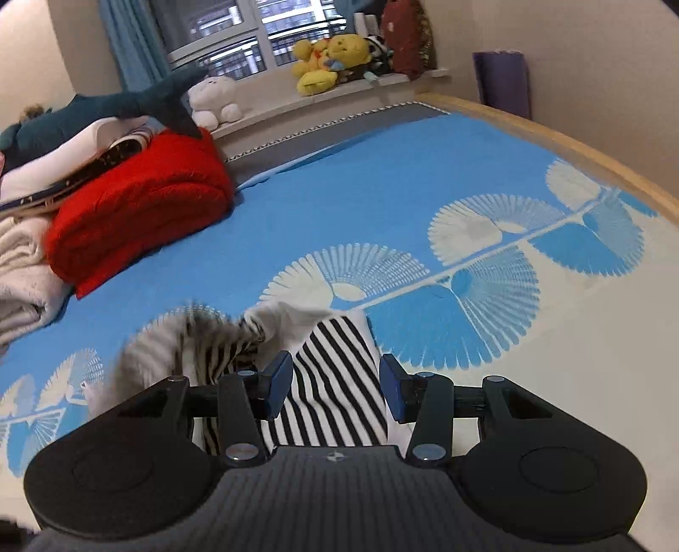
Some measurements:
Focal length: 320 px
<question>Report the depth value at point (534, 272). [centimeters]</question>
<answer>Looks like 39.6 cm.</answer>
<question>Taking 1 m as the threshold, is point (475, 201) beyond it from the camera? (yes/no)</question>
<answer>no</answer>
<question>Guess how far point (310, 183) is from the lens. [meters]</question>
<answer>I'd say 0.787 m.</answer>
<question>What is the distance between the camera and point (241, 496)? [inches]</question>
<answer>Looks like 1.7 in.</answer>
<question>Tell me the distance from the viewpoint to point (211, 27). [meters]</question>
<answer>The depth is 1.372 m.</answer>
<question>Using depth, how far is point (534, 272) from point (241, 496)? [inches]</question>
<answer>Somewhere around 18.4 in.</answer>
